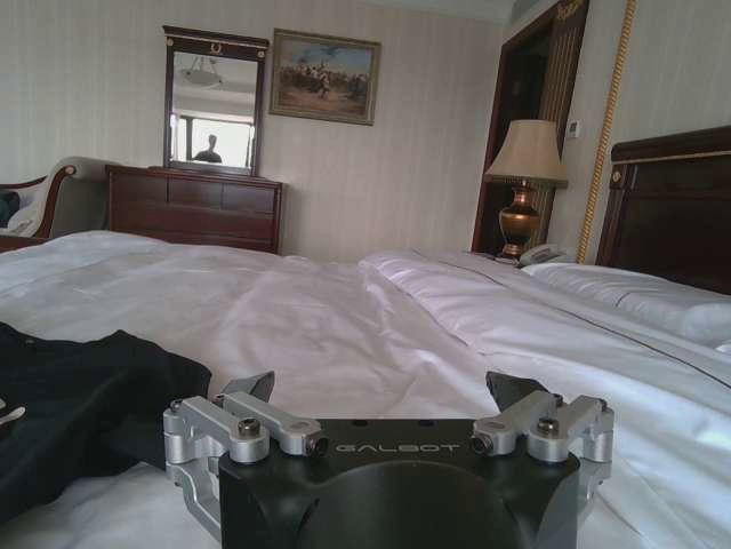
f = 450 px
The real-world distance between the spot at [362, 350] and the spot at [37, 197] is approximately 320.0 cm.
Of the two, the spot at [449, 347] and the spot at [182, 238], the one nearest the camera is the spot at [449, 347].
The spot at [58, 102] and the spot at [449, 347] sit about 368.4 cm from each other.
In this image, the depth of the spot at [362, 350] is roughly 71.6 cm.
